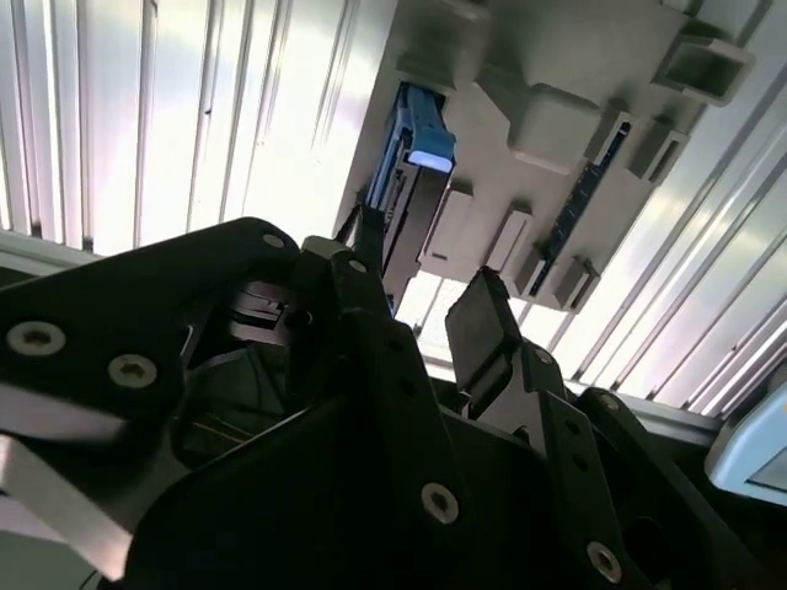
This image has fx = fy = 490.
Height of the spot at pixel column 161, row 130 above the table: 0 cm
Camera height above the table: 35 cm
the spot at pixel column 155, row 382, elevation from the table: 30 cm
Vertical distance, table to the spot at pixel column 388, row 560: 31 cm
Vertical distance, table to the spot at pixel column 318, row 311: 26 cm
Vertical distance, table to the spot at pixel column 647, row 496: 29 cm
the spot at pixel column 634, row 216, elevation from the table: 0 cm
